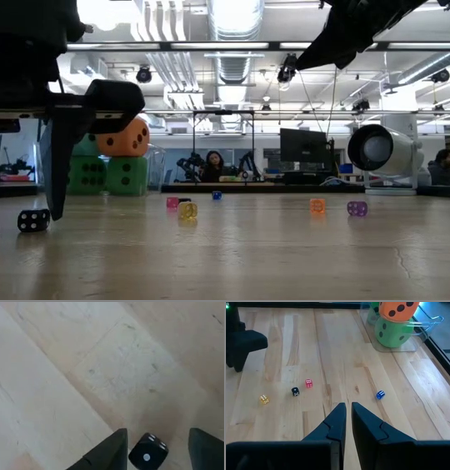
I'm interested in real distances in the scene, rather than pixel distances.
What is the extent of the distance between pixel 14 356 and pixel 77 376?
3.8 centimetres

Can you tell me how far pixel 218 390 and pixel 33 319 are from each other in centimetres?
10.1

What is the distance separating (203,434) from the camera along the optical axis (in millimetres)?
93

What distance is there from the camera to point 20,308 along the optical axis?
132 mm

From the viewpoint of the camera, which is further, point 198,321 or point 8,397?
point 8,397

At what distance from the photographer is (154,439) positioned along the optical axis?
10.7 cm

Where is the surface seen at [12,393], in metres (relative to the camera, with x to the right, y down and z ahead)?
(-0.053, 0.004, 0.132)

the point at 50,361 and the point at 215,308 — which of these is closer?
the point at 215,308

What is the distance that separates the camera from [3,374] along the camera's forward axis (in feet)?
0.440

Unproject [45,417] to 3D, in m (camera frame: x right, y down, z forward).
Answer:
(-0.035, 0.017, 0.127)

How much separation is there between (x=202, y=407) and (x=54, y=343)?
81mm

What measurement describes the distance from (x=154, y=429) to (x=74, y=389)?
4.5 centimetres

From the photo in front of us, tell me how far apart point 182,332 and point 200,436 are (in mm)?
49

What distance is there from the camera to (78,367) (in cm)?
12.2

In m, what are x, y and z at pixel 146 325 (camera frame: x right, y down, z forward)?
(0.017, -0.029, 0.112)

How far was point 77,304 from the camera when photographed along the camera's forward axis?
12.2cm

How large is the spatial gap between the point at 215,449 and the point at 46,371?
0.091 m

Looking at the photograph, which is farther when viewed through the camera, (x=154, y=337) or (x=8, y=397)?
(x=8, y=397)

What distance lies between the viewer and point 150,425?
11.1cm

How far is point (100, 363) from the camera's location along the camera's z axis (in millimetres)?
118

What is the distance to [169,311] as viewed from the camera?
0.109 metres
